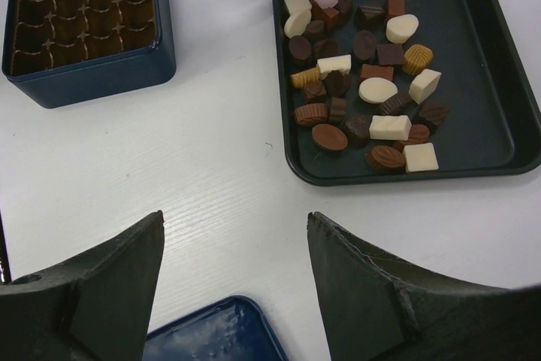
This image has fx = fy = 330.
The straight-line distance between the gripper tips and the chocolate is 26.2 centimetres.
